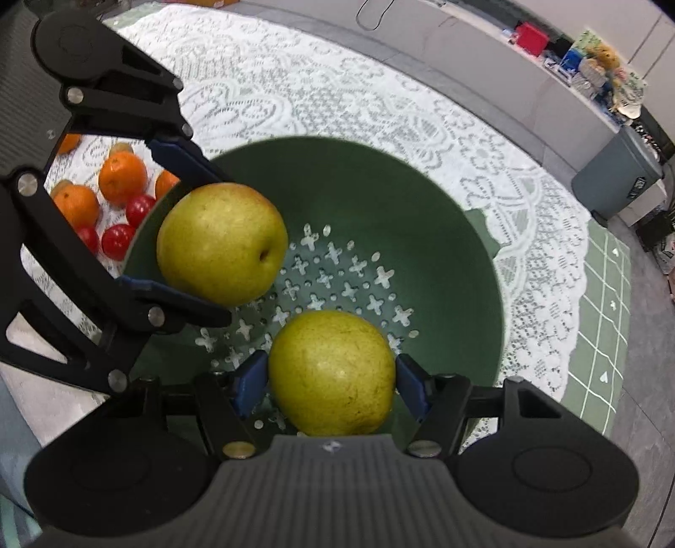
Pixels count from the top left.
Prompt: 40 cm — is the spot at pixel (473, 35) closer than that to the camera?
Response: no

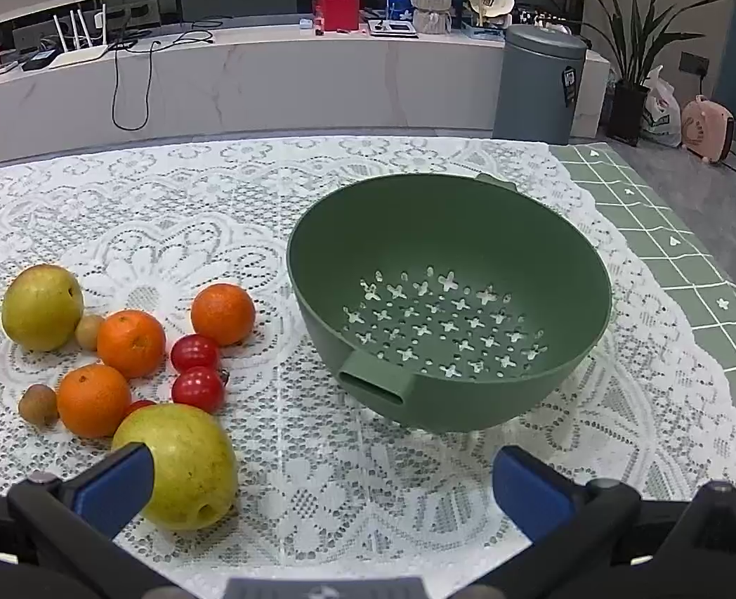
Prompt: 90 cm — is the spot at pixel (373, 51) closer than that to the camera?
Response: no

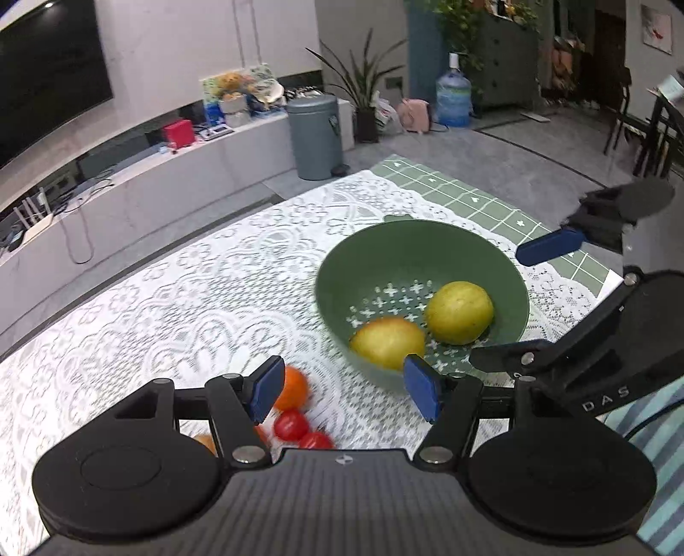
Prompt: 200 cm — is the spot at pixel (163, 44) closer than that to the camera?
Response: yes

